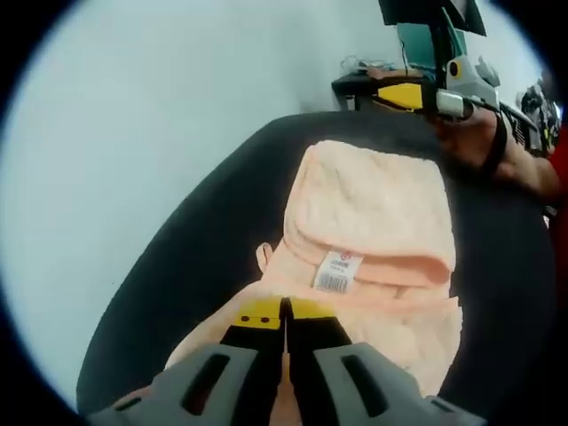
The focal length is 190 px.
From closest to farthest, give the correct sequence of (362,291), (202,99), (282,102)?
(362,291) < (202,99) < (282,102)

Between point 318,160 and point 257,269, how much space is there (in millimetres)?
137

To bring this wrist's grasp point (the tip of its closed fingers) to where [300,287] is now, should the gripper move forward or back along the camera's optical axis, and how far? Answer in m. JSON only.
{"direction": "forward", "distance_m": 0.025}

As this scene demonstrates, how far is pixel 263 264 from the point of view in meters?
0.181

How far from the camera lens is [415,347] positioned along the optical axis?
0.084 meters

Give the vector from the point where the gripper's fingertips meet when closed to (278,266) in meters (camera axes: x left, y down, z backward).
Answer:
(0.006, 0.000, -0.049)

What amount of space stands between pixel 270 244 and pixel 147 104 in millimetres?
342

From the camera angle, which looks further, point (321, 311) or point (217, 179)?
point (217, 179)

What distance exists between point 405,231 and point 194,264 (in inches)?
9.23

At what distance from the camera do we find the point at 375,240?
0.136 metres

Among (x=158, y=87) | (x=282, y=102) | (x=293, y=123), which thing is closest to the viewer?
(x=158, y=87)

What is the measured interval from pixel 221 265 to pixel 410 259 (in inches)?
7.36

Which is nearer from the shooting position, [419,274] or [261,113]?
[419,274]

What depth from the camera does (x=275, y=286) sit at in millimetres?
148

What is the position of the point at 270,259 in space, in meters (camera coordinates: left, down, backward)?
(0.017, 0.046, -0.183)

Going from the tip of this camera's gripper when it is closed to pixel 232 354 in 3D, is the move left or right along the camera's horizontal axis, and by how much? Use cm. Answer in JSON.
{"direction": "left", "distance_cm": 1.9}

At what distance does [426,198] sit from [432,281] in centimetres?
9.1

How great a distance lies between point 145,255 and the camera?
0.872 feet

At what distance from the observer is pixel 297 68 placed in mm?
613

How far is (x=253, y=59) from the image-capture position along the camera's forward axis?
16.33 inches

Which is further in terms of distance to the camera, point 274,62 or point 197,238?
point 274,62

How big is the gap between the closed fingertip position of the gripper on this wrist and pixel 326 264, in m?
0.041

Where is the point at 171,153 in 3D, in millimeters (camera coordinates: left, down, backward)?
(233, -122, -313)

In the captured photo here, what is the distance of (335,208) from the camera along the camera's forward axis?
6.93 inches

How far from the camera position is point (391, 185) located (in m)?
0.174

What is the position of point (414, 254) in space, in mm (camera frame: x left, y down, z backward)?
(-89, 29, -109)

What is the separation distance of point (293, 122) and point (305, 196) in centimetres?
37.3
